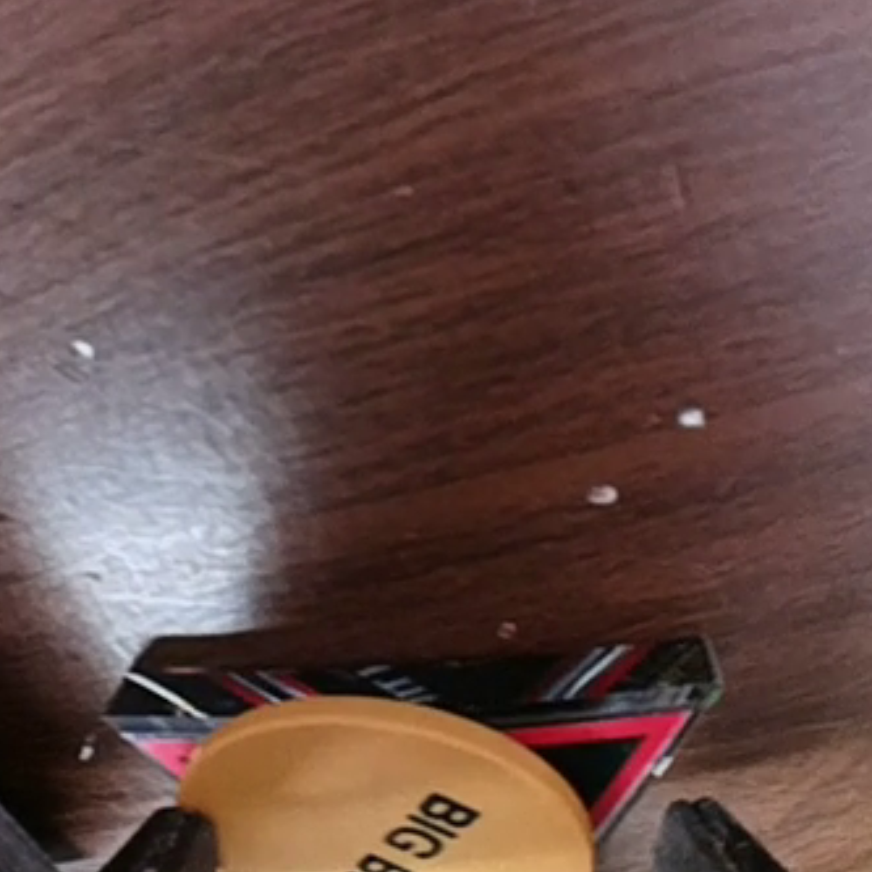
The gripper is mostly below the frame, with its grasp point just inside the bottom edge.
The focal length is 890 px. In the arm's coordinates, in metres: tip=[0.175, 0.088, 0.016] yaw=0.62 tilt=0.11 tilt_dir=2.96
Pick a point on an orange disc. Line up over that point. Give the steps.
Orange disc: at (391, 828)
Where the gripper would land: (437, 851)
Gap right in the picture ≈ -0.004 m
Gap up in the picture ≈ 0.009 m
Picture right, in the arm's axes = (cos(yaw), sin(yaw)) = (cos(0.62), sin(0.62)) = (0.814, 0.581)
Picture up, in the arm's axes = (-sin(yaw), cos(yaw)) = (-0.581, 0.814)
Move = gap right × picture right + gap up × picture up = -0.004 × (0.814, 0.581) + 0.009 × (-0.581, 0.814) = (-0.008, 0.005) m
Target = tip + move = (0.175, 0.088) + (-0.008, 0.005) = (0.167, 0.093) m
Distance to move = √((-0.008)² + 0.005²) = 0.009 m
Lined up before moving (within 0.02 m)? 0.009 < 0.02, so yes
